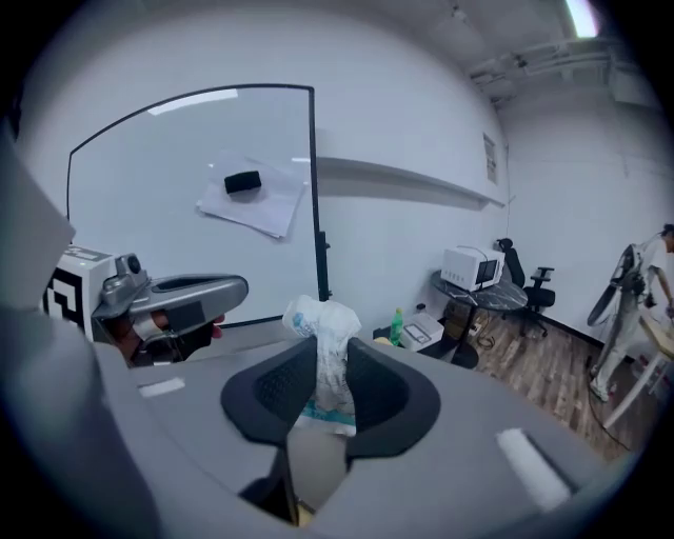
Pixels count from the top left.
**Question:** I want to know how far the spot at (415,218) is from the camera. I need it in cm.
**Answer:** About 114.0 cm.

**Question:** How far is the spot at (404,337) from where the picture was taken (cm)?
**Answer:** About 83.4 cm.

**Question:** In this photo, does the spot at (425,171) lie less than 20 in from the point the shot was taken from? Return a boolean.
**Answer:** False

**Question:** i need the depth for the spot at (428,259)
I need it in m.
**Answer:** About 1.305 m.

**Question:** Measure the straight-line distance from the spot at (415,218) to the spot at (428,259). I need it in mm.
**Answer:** About 408 mm.

